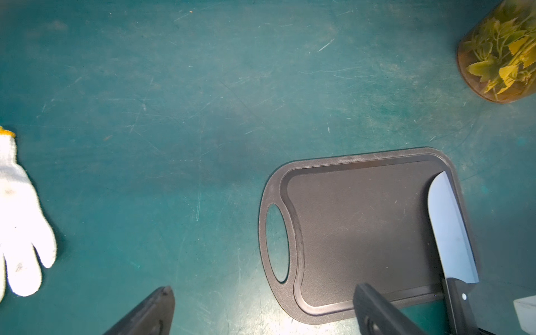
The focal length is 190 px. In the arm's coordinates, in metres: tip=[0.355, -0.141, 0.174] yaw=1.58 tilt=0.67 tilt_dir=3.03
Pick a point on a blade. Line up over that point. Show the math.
Blade: at (455, 250)
Where the gripper would land: (254, 241)
Offset right in the picture ≈ 0.291 m
Offset up in the picture ≈ -0.016 m
Picture right, in the arm's axes = (cos(yaw), sin(yaw)) = (cos(1.58), sin(1.58)) = (-0.009, 1.000)
Picture up, in the arm's axes = (-sin(yaw), cos(yaw)) = (-1.000, -0.009)
Move = offset right * picture right + offset up * picture up = 0.291 * (-0.009, 1.000) + (-0.016) * (-1.000, -0.009) = (0.013, 0.291) m
New position = tip + move = (0.355, -0.141) + (0.013, 0.291) = (0.368, 0.150) m
Distance to move = sqrt(0.013^2 + 0.291^2) = 0.291 m
Already lined up (within 0.02 m)? 0.291 >= 0.02, so no
